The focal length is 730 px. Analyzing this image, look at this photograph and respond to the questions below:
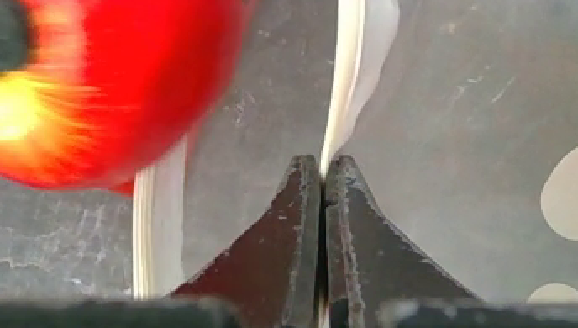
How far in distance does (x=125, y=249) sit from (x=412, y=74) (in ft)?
1.149

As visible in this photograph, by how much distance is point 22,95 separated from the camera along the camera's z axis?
143 mm

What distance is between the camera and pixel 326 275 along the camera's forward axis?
3.85 inches

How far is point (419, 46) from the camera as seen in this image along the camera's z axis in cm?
14.8

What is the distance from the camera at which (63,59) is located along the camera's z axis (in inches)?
5.52

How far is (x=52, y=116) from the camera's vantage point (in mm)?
146

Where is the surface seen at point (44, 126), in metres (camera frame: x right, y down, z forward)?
(-0.048, -0.008, 0.147)

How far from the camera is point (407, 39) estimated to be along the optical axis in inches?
5.71

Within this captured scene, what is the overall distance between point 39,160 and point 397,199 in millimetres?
74

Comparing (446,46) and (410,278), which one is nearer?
(410,278)

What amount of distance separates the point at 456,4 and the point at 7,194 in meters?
0.452

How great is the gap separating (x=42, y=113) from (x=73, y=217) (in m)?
0.367

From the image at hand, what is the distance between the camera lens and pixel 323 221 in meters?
0.112

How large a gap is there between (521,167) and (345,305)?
99mm

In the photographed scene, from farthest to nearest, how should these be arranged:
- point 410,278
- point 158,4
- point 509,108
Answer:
1. point 509,108
2. point 158,4
3. point 410,278

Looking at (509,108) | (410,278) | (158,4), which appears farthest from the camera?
(509,108)

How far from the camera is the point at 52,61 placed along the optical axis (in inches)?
5.52

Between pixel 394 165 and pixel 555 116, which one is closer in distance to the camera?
pixel 394 165

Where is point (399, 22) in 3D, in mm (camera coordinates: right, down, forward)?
(22, -28, 141)

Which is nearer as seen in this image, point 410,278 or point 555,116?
point 410,278

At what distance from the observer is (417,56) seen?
148 mm

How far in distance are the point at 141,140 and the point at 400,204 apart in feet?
0.181

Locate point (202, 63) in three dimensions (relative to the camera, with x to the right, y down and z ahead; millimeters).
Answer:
(-18, -21, 153)
